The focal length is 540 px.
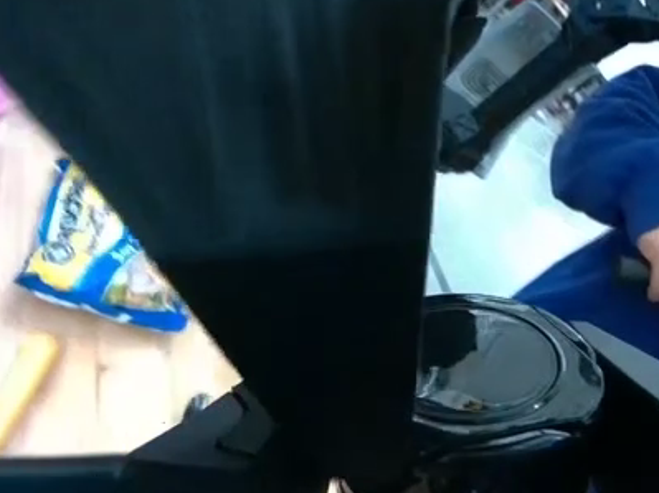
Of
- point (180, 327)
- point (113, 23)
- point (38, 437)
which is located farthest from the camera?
point (180, 327)

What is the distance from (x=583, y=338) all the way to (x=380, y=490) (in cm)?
4.4

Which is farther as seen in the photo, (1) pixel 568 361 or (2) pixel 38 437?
(2) pixel 38 437

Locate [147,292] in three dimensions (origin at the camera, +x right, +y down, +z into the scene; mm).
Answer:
(-134, 35, 425)

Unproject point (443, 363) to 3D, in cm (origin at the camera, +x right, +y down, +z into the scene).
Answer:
(1.8, 1.9, 8.3)

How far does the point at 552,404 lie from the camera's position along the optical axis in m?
0.073

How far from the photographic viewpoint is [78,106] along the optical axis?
0.046 metres

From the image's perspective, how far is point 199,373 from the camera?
1.453 ft

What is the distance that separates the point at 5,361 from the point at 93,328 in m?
0.058

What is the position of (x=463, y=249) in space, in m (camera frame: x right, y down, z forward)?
(0.744, 0.018, 2.892)

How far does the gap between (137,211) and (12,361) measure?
0.374 metres

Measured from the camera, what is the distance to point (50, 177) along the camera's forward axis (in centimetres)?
46.7

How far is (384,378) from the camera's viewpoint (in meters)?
0.058

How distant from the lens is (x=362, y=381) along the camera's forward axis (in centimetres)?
5.9

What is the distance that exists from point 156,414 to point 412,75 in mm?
406

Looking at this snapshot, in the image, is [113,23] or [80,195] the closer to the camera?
[113,23]

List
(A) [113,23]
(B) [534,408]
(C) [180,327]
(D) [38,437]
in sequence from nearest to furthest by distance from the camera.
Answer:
(A) [113,23]
(B) [534,408]
(D) [38,437]
(C) [180,327]

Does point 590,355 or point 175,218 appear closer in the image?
point 175,218

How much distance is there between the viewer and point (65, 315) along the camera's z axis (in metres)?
0.406

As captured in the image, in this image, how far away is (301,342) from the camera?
0.055m

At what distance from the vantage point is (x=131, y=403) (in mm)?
396
